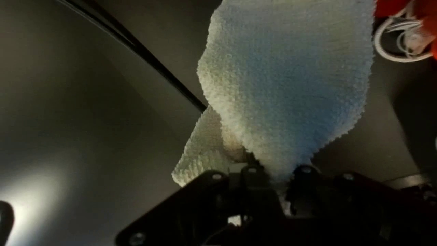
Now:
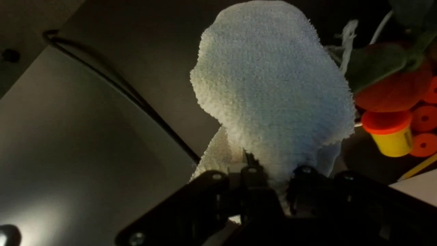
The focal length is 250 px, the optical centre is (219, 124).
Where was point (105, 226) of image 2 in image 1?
[105, 195]
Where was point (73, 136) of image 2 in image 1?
[53, 97]
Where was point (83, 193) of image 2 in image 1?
[75, 163]
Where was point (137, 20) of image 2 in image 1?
out of view
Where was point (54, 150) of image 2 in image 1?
[32, 116]
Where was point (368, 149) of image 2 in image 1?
[425, 92]
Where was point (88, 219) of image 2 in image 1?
[85, 189]
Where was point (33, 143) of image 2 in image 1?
[5, 109]
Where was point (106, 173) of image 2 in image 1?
[100, 139]
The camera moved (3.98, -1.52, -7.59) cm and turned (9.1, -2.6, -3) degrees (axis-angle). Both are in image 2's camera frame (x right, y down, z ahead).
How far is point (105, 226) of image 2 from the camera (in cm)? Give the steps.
Same point in image 1: (105, 195)
Lens distortion: small
Corrected for the turn = (105, 195) rotated by (-9.1, 2.6, 3) degrees = (108, 232)
Shift in y = 232 - 226 = 6 px, too small to triangulate
Depth by eye: about 61.8 cm
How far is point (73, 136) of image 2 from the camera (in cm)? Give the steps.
Same point in image 1: (53, 97)
Lens distortion: small
Corrected for the turn = (53, 97) rotated by (-9.1, 2.6, 3) degrees = (71, 129)
Shift in y = 129 - 136 = -7 px, too small to triangulate
Depth by eye: about 50.2 cm
